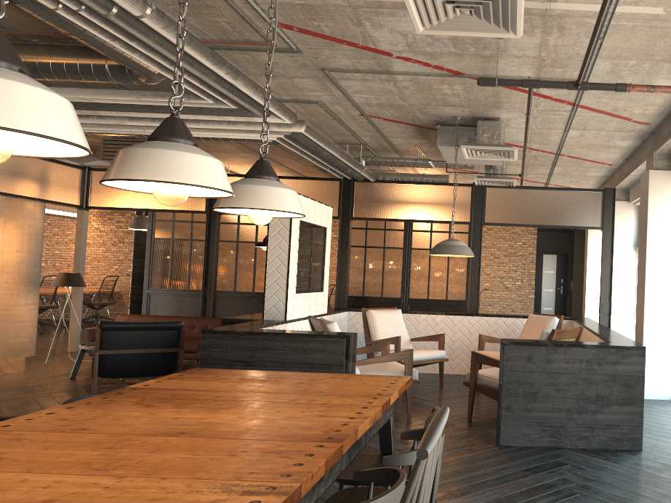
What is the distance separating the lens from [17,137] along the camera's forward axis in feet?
5.34

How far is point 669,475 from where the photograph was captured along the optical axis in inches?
146

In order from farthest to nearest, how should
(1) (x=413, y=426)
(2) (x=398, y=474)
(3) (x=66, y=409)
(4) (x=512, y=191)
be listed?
(4) (x=512, y=191) > (1) (x=413, y=426) > (3) (x=66, y=409) > (2) (x=398, y=474)

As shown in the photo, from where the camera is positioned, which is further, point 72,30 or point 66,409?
point 72,30

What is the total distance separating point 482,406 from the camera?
604cm

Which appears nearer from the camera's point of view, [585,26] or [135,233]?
[585,26]

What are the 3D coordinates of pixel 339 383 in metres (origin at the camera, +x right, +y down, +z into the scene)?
(0.03, 0.64, 3.03)

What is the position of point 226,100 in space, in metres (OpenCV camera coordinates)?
(-0.86, -1.26, 5.59)

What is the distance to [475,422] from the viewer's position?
538cm

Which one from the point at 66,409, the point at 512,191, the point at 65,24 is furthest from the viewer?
the point at 512,191

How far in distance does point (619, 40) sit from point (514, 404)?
114 inches

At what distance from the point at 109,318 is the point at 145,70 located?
1076 centimetres

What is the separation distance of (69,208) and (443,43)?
12285mm

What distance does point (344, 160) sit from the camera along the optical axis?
25.4ft

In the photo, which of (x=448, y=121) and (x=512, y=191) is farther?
(x=512, y=191)

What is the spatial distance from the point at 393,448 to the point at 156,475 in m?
1.47

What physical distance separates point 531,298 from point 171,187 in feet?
39.7

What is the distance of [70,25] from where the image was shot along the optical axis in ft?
14.3

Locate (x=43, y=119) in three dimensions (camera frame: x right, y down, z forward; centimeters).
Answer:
(-53, -25, 137)

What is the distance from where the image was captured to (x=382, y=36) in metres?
4.65

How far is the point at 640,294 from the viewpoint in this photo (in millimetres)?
6543

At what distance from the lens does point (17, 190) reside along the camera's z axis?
9.36m

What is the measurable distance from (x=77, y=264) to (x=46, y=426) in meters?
8.60
